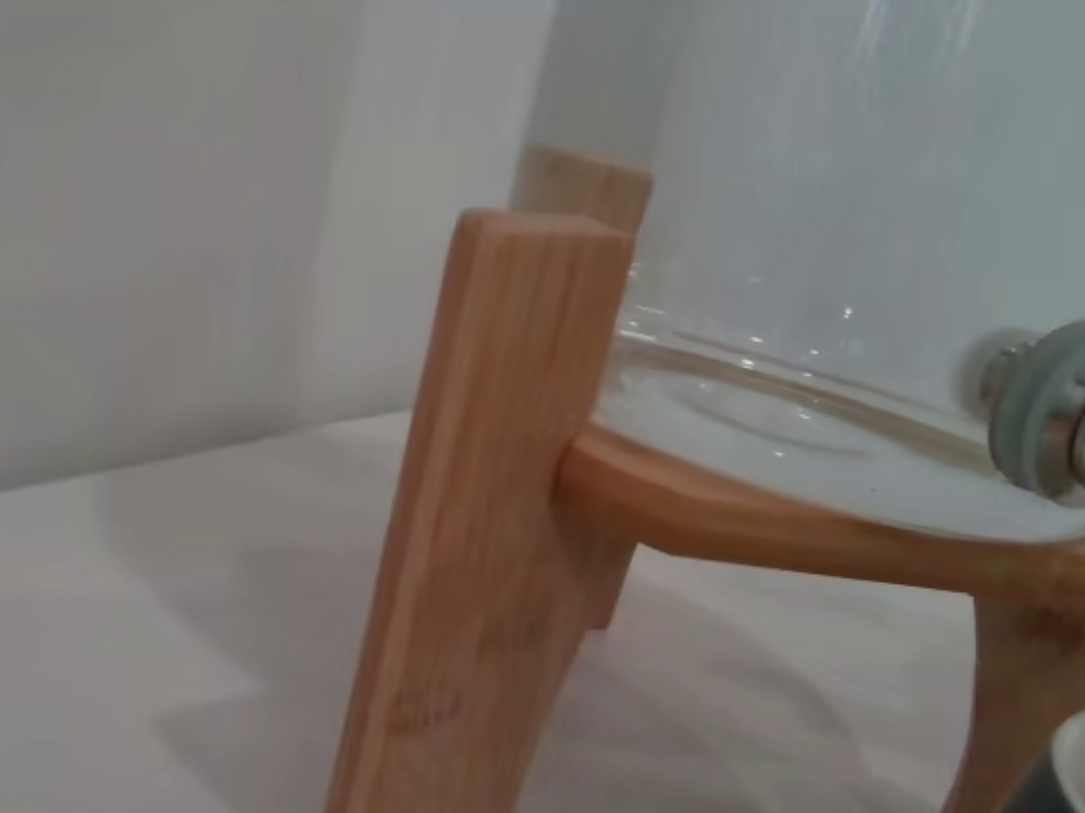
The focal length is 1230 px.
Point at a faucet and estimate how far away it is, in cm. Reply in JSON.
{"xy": [1051, 415], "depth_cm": 21.3}
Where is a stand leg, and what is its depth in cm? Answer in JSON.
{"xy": [480, 532], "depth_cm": 22.6}
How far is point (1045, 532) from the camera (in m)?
0.233
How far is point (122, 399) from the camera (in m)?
0.423
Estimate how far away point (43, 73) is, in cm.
35.6
